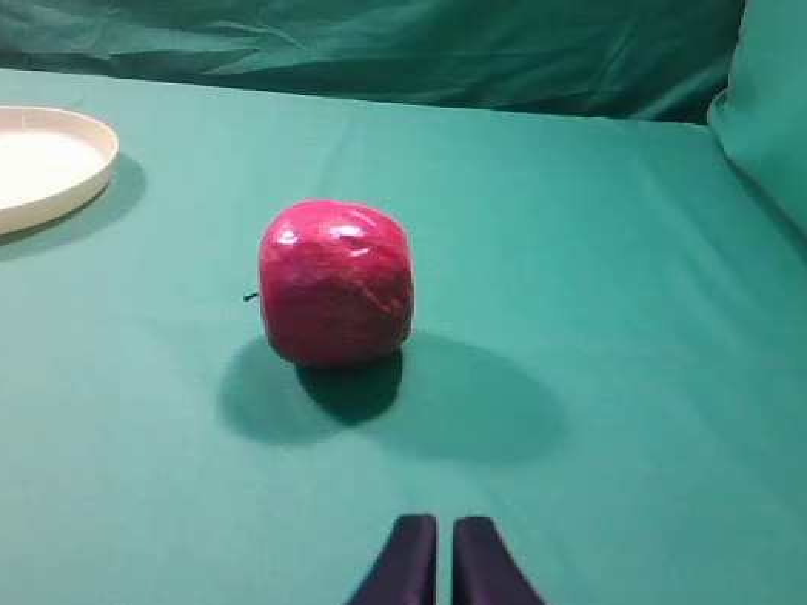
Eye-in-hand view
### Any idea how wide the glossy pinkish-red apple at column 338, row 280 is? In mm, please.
68 millimeters

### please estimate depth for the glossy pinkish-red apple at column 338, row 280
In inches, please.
12.8 inches

